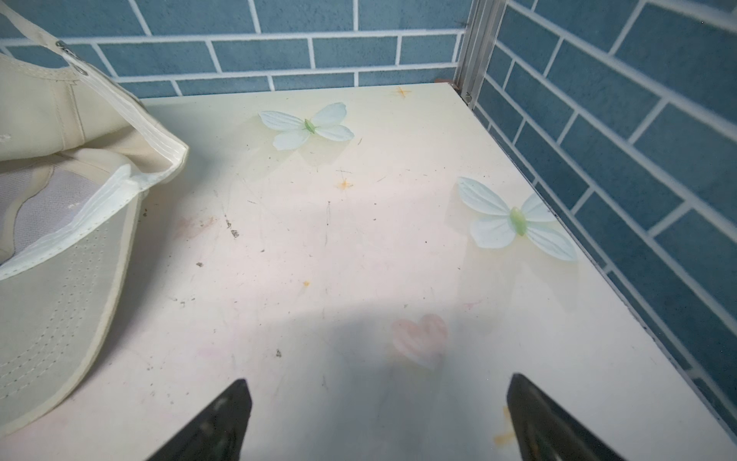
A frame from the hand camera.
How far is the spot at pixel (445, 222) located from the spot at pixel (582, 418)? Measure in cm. 14.9cm.
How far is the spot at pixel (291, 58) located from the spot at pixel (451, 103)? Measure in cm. 23.3cm.
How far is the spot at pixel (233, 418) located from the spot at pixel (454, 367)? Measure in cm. 12.7cm.
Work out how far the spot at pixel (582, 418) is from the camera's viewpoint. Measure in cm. 15.0cm.
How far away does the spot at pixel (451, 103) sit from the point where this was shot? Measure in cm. 36.4cm.
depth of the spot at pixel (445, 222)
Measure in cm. 23.2cm.
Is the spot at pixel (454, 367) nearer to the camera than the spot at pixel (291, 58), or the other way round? The spot at pixel (454, 367).
